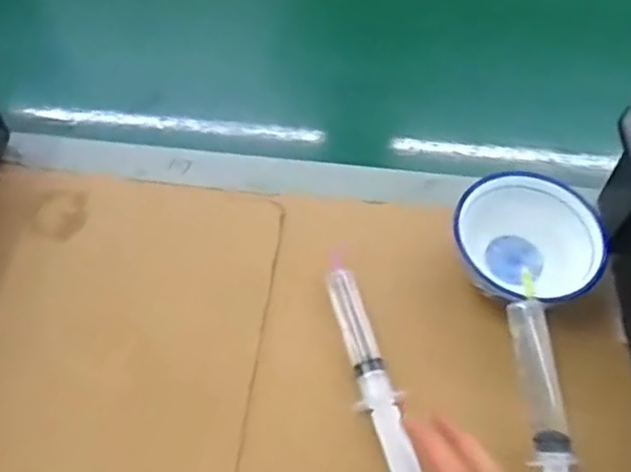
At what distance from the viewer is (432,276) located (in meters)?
0.47

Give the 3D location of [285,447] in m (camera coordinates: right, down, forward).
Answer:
(-0.020, 0.134, 0.407)

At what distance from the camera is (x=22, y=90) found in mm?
1266

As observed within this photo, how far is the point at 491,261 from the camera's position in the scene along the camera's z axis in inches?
18.32

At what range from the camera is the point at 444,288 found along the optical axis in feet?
1.53

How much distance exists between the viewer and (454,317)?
0.46 m

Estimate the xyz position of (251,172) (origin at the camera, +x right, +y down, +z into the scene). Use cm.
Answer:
(-5.6, -5.5, 53.0)

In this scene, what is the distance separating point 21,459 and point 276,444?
166 mm

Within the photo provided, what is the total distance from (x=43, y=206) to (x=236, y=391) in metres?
0.22

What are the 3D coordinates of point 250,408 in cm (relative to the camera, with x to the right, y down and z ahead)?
(-4.4, 11.3, 41.9)

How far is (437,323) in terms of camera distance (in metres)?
0.46

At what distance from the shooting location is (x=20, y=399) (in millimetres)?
426

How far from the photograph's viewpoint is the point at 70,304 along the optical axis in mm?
459

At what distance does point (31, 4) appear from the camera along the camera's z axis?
1.15 meters
